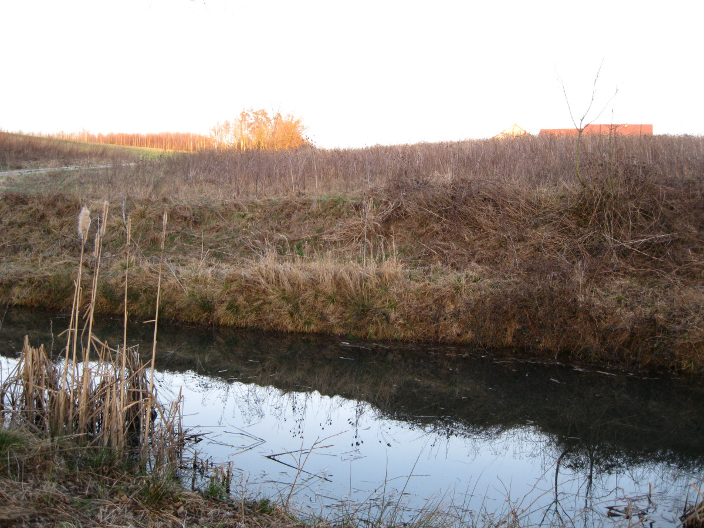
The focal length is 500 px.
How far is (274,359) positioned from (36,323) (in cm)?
417

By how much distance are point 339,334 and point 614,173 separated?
548cm

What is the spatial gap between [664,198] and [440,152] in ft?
16.3

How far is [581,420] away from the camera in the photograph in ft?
15.7

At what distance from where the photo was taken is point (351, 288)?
23.8ft

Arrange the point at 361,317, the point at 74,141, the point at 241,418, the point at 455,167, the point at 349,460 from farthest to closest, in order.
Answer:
the point at 74,141
the point at 455,167
the point at 361,317
the point at 241,418
the point at 349,460

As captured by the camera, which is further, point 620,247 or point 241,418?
point 620,247

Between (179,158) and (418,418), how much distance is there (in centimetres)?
1391

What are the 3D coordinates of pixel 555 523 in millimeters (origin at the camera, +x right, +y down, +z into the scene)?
(1273, 1626, 3102)

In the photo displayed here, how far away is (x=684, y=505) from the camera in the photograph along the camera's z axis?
3041 mm

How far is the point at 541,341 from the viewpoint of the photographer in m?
6.43

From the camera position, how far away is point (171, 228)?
11.0 m

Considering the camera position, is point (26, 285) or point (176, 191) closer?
point (26, 285)

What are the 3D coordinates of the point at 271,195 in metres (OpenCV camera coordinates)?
(-1.87, -1.58, 11.46)

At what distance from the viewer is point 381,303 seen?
23.6 ft

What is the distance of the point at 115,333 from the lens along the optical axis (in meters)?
7.41

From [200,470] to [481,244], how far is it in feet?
21.0

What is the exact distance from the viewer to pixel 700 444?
14.1 ft

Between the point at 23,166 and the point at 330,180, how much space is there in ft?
45.6

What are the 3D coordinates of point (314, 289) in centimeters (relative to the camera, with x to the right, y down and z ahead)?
(-57, 39, 754)

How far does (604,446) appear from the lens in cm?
428

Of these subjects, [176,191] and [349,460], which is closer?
[349,460]

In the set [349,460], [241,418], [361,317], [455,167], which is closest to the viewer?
[349,460]
